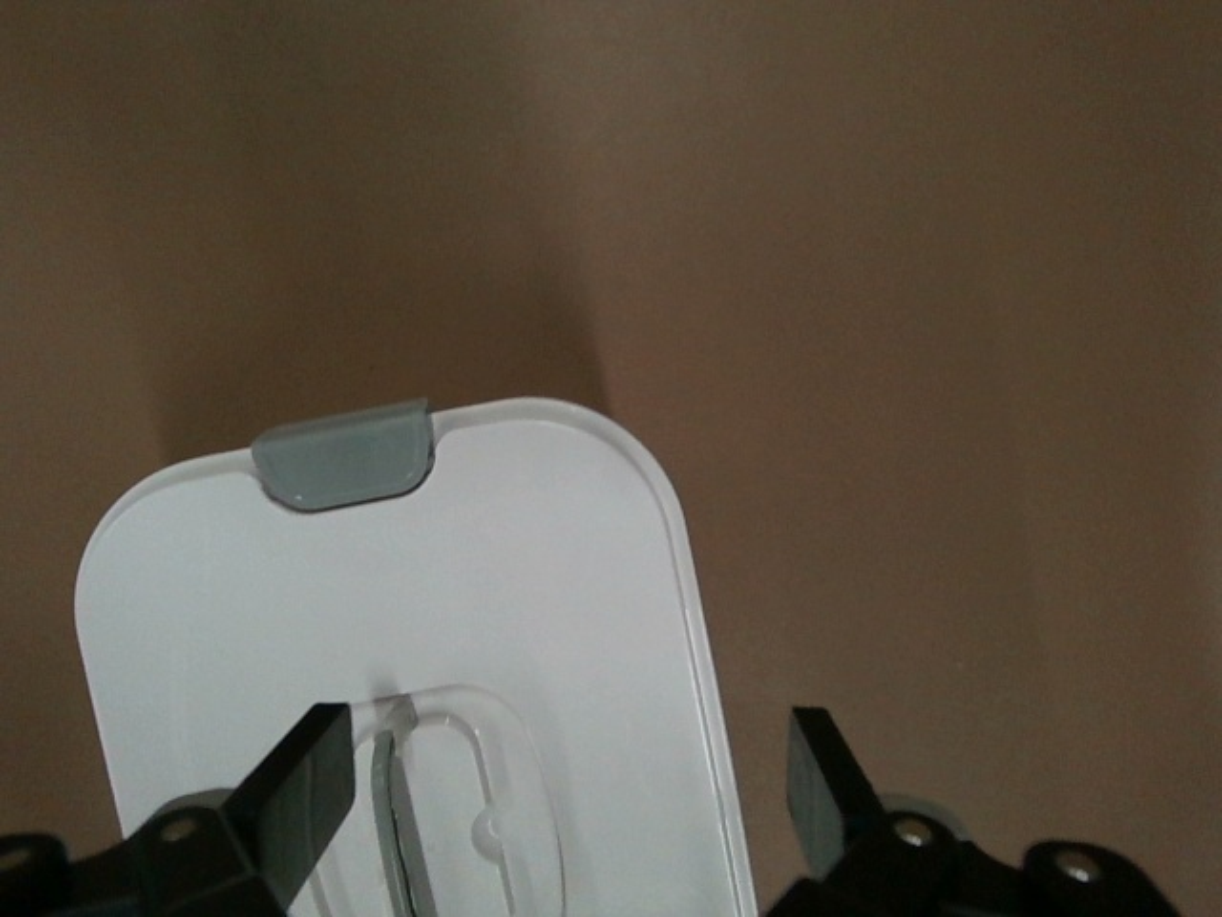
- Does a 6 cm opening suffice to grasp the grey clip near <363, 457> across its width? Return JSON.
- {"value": true}
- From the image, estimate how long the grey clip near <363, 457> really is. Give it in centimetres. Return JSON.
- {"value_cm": 6.4}
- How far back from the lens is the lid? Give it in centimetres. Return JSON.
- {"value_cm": 27.8}
